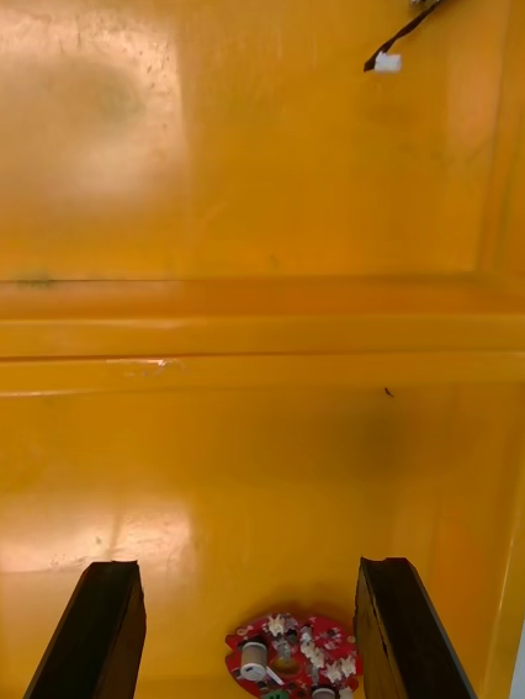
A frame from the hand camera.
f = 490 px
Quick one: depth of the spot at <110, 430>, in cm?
26.5 cm
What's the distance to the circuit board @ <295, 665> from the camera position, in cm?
31.7 cm
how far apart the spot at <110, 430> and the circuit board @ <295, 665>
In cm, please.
20.1 cm
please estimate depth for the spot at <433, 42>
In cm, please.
22.4 cm
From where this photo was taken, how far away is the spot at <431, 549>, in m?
0.306 m
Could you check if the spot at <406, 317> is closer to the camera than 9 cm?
no
